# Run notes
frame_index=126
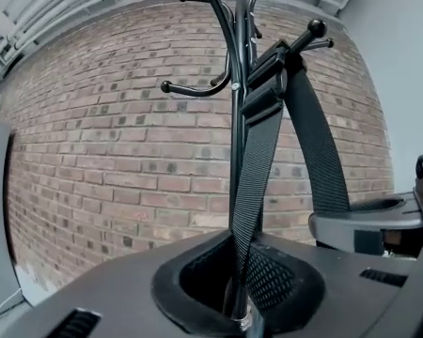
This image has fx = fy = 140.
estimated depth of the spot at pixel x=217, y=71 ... 52.0 cm.
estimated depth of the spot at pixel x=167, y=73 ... 53.2 cm.
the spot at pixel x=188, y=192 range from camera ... 47.9 cm.
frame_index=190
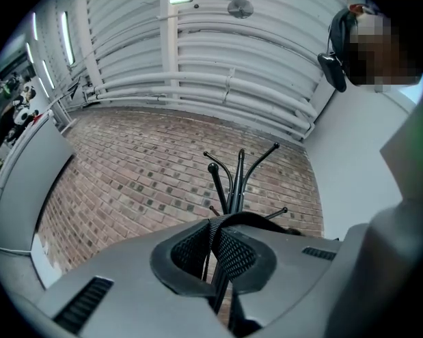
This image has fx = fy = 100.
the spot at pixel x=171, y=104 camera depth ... 119.9 cm.
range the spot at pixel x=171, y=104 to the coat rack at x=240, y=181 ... 139.2 cm.
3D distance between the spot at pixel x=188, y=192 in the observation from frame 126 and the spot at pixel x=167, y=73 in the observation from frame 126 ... 50.6 cm.
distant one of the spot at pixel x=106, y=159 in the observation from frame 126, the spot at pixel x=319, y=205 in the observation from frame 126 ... The spot at pixel x=106, y=159 in the observation from frame 126.
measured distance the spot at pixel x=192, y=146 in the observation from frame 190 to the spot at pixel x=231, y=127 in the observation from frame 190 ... 53.5 cm.
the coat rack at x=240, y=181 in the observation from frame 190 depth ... 36.8 cm.
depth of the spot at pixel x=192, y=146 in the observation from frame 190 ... 84.8 cm.
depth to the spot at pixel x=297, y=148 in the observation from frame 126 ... 47.0 cm.
